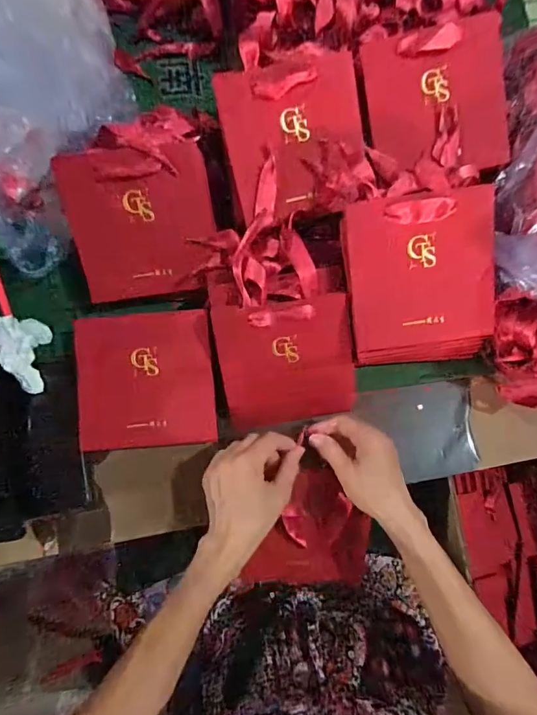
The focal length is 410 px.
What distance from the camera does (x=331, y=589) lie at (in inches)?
19.94

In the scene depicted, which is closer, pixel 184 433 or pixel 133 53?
pixel 184 433

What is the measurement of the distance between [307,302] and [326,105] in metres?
0.20

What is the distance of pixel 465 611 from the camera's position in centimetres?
32.7

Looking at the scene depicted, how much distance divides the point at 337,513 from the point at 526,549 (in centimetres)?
50.5

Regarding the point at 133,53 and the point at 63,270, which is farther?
the point at 133,53

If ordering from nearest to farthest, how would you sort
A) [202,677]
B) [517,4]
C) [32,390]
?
[202,677]
[32,390]
[517,4]

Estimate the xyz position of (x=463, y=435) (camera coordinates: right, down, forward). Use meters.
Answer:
(0.230, 0.094, 0.470)

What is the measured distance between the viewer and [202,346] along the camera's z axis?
449 mm

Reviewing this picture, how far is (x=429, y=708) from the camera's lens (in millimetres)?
379

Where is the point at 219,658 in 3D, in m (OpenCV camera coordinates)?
(-0.051, 0.311, 0.398)

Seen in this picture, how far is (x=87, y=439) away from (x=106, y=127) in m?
0.30

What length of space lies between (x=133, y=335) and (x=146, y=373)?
0.04 metres

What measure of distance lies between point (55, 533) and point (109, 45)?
533 millimetres

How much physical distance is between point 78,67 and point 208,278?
21.8 cm

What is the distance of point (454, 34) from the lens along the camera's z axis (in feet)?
1.42

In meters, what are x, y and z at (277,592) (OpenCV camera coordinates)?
(0.012, 0.303, 0.502)

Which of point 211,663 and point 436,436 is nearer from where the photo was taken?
point 211,663

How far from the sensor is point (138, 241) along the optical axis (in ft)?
1.49

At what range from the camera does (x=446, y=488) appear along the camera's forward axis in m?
0.54

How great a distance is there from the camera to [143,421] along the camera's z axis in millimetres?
439

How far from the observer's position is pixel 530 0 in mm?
615

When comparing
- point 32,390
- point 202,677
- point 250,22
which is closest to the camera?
point 202,677
